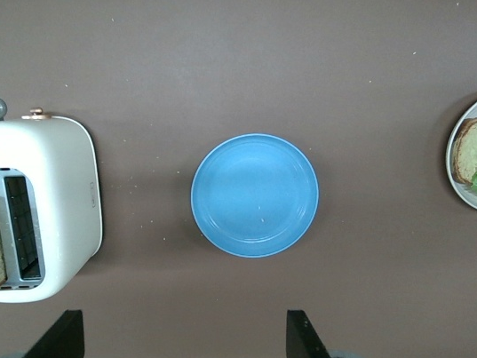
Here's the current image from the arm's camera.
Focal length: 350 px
To pick up the blue plate at pixel [255, 183], how wide is it across?
A: 0.042m
B: 0.199m
C: 0.091m
B
